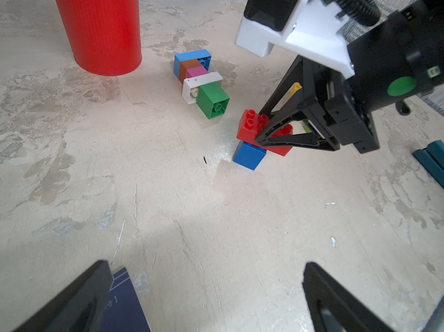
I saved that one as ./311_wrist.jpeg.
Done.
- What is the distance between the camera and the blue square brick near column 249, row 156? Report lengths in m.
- About 0.260 meters from the camera.
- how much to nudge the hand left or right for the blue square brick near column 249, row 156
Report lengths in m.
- About 0.050 meters right.
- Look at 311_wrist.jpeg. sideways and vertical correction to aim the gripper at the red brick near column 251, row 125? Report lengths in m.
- 0.048 meters right and 0.013 meters up, then it's aligned.
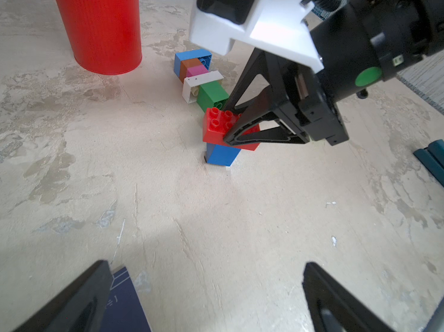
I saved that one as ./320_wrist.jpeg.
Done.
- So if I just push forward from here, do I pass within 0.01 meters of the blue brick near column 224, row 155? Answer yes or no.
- No
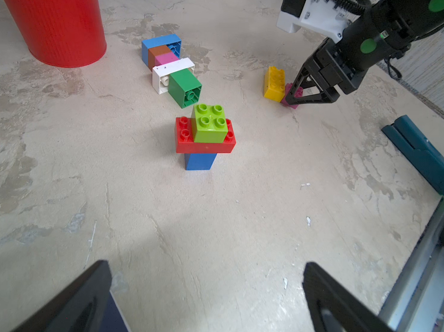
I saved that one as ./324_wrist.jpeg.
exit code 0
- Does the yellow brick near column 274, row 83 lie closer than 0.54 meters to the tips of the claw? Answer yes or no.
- Yes
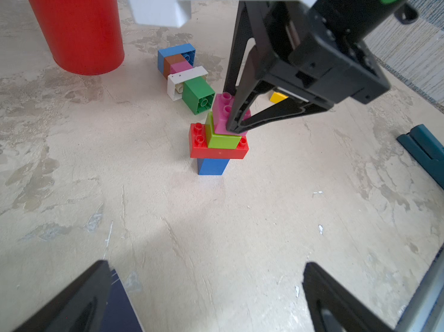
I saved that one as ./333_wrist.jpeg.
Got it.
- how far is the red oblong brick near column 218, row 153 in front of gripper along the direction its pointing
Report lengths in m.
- Something like 0.131 meters.
